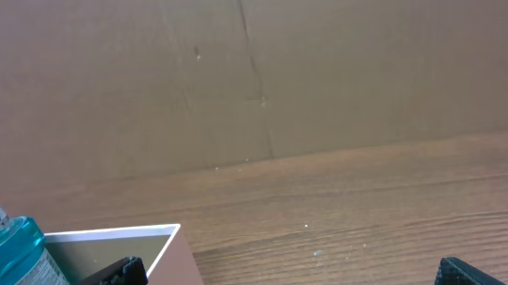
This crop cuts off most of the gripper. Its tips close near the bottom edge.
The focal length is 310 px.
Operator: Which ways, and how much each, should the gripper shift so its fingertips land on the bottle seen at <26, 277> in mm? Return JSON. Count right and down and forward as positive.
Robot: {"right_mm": -232, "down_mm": 135, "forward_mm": 129}
